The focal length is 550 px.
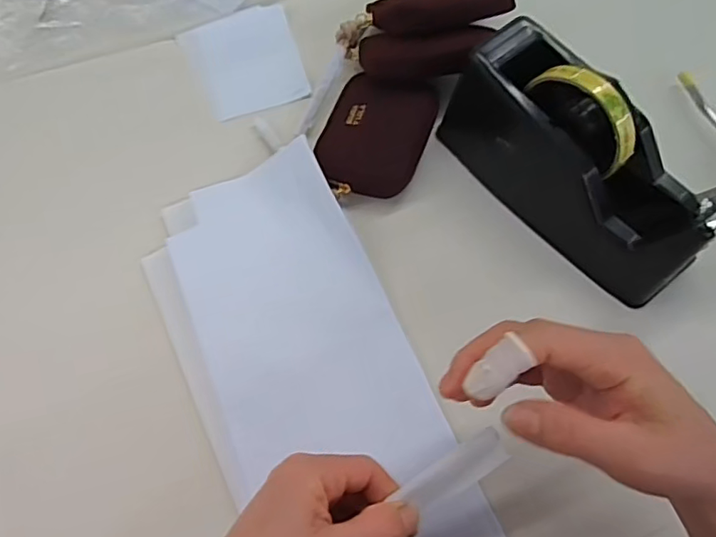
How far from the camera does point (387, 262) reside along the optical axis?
42.9 centimetres

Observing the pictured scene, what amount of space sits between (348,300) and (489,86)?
17.7 cm

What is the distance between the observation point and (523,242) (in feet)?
1.425

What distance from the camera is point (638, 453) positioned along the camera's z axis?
0.251 metres

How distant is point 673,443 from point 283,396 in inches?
8.85

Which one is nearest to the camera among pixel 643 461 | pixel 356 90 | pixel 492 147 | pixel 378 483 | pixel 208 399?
pixel 643 461

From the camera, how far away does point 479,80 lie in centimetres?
39.4

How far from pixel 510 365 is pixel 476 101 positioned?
0.221 meters

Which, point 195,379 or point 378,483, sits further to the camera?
point 195,379

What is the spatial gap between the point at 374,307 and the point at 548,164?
0.152 metres

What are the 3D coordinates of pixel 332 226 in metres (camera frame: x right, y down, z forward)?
(-0.020, -0.032, 0.414)

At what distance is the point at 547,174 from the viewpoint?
0.387 meters

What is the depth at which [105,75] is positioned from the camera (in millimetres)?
494

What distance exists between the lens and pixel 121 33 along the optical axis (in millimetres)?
497

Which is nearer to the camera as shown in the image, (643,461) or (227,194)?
(643,461)

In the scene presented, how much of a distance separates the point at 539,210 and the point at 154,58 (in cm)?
36.7

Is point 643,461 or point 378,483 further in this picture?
point 378,483

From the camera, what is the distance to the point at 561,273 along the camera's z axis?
0.426m

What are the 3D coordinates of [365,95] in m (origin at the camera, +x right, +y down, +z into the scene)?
(0.005, -0.140, 0.449)

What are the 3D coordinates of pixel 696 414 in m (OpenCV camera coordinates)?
(0.155, 0.068, 0.270)

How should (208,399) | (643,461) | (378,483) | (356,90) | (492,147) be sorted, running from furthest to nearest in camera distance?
(356,90), (492,147), (208,399), (378,483), (643,461)

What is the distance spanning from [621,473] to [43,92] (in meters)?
0.533

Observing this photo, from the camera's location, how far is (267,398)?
37.5 centimetres
